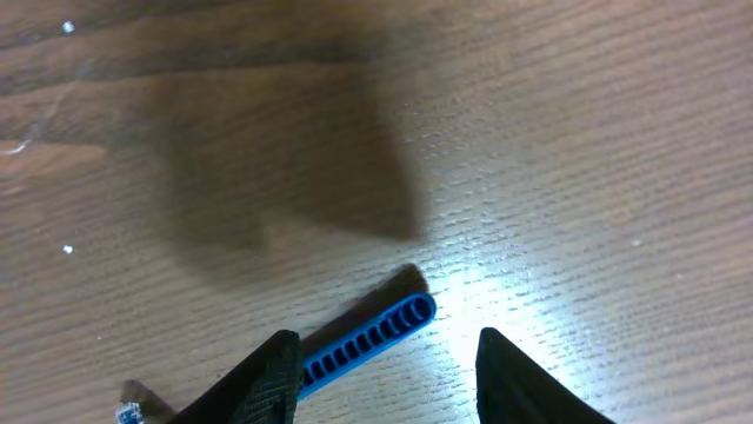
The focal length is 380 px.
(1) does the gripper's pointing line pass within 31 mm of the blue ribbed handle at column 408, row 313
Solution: yes
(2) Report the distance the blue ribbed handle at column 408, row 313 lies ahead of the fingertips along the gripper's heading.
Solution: Around 1.0 in to go.
